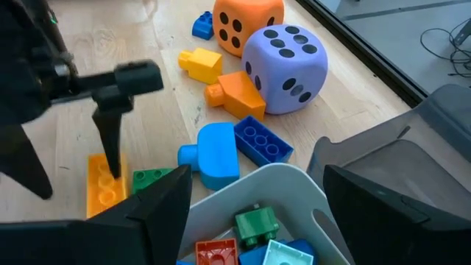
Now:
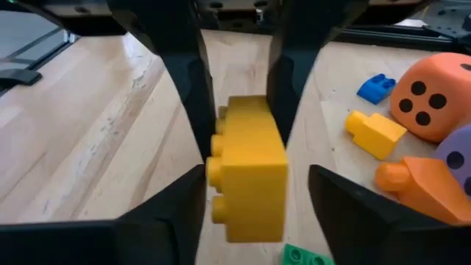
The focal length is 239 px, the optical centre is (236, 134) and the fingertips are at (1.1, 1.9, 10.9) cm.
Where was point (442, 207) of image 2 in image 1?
[244, 104]
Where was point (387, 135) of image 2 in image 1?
[206, 64]
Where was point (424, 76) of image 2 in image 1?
[222, 7]
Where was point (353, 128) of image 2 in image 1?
[185, 66]
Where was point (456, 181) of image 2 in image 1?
[251, 82]
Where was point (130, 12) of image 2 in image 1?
out of view
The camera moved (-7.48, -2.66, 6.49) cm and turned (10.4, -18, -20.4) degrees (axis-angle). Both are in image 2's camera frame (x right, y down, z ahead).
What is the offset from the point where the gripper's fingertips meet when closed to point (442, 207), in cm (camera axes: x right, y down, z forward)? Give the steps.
In image 1: (244, 104)
Lens distortion: small
Corrected for the turn = (244, 104) rotated by (-10.4, 18, 20.4) degrees = (324, 165)
Disparity in x = 324 - 442 = -118 px
Pixels from centre = 324 - 236 = 88 px
Depth = (focal length * move right - pixels from centre * move ahead) / disparity = (239 * (-7.48) - 88 * 6.49) / (-118) = (-1787.72 - 571.12) / (-118) = -2358.84 / (-118) = 20.0 cm
Right of the camera ≈ 17.5 cm
Down from the camera ≈ 6.2 cm
From the fingertips = (right, down, depth) - fingertips = (17.5, 6.2, 20.0) - (1.1, 1.9, 10.9) = (16.4, 4.3, 9.1) cm
Between the fingers? no
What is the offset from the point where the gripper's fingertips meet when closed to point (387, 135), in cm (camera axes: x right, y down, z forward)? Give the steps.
In image 1: (206, 64)
Lens distortion: small
Corrected for the turn = (206, 64) rotated by (-10.4, 18, 20.4) degrees = (299, 115)
Disparity in x = 299 - 387 = -88 px
Pixels from centre = 299 - 236 = 63 px
Depth = (focal length * move right - pixels from centre * move ahead) / disparity = (239 * (-7.48) - 63 * 6.49) / (-88) = (-1787.72 - 408.87) / (-88) = -2196.59 / (-88) = 25.0 cm
Right of the camera ≈ 16.0 cm
Down from the camera ≈ 0.2 cm
From the fingertips = (right, down, depth) - fingertips = (16.0, 0.2, 25.0) - (1.1, 1.9, 10.9) = (14.9, -1.7, 14.1) cm
Between the fingers? no
